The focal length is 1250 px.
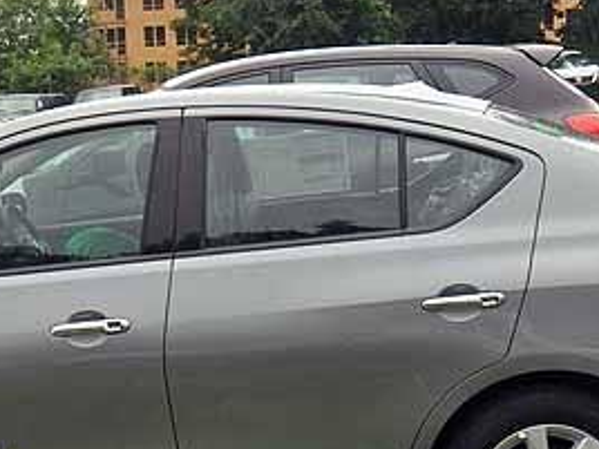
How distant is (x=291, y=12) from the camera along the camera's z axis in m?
44.8

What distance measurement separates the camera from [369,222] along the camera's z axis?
12.8 feet

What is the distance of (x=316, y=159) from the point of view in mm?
3948

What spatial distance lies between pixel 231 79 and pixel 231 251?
3.91 metres

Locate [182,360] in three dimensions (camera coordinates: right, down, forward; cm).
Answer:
(-35, 41, 373)

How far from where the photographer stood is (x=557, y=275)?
3.75m

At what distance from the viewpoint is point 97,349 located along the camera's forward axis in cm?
375

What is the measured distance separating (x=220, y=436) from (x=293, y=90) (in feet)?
3.95

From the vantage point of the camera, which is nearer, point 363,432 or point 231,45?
point 363,432

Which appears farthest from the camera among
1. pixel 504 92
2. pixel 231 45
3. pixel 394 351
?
pixel 231 45

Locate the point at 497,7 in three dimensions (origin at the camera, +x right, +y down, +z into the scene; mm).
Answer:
(6918, -7590, 45265)

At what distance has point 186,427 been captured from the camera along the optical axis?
376 centimetres

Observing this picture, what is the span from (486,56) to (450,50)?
0.22 metres

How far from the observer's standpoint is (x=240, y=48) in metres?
45.0

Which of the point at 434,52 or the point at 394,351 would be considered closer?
the point at 394,351

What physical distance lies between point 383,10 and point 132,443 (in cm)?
4060

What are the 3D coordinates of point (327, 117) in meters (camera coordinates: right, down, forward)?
(0.09, -0.34, 4.01)

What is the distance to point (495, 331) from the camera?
3.70 metres

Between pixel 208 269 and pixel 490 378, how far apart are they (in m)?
0.90

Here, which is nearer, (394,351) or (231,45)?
(394,351)

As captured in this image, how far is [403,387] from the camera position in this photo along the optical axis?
3.72 m

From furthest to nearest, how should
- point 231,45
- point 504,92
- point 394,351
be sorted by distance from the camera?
point 231,45
point 504,92
point 394,351

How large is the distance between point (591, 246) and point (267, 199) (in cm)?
99
